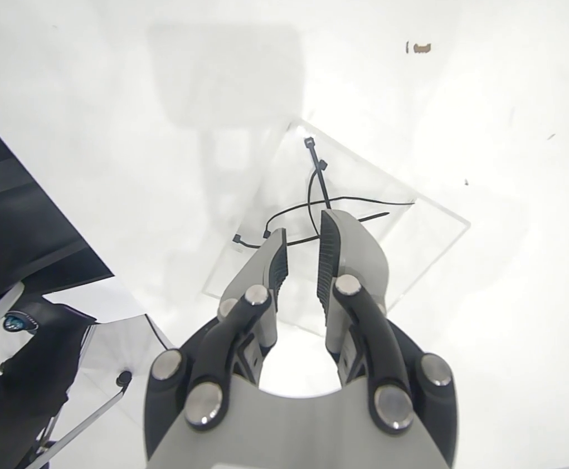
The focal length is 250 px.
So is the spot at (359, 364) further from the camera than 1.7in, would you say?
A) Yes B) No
A
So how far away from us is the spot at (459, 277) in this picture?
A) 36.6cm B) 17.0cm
B
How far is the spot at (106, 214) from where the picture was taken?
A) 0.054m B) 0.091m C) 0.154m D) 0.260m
C
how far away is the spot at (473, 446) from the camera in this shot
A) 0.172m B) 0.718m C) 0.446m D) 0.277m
D
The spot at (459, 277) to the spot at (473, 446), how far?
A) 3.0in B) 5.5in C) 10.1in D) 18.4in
C
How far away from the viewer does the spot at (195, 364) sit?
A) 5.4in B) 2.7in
B
